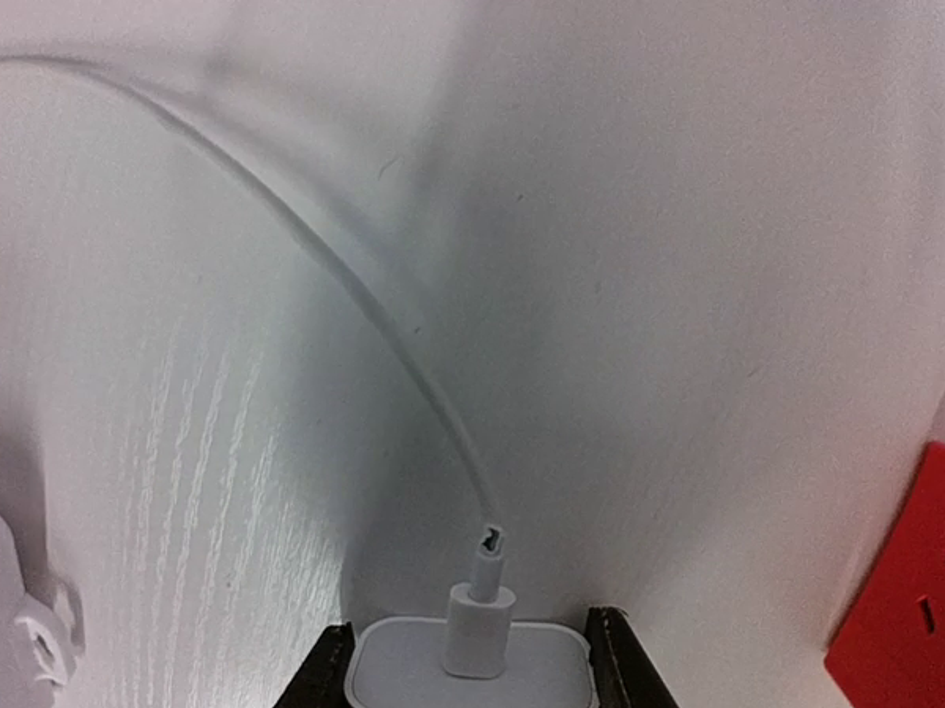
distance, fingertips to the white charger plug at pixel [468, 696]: 0.7 inches
